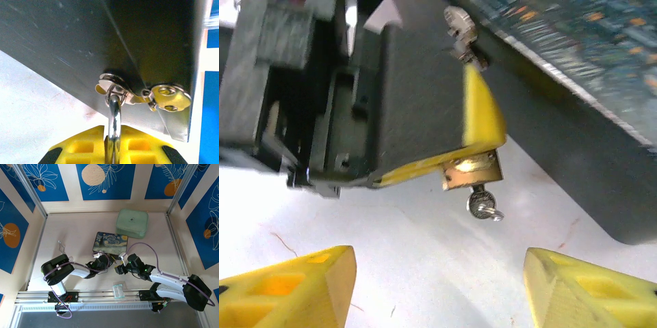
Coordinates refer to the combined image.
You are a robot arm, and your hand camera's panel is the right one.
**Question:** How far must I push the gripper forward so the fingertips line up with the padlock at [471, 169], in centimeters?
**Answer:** about 4.1 centimeters

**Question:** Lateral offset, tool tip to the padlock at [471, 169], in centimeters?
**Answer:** 1.4 centimeters to the right

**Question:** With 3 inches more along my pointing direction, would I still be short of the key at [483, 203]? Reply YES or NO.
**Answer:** NO

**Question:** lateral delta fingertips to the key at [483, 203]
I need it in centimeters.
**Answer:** 2.1 centimeters to the right

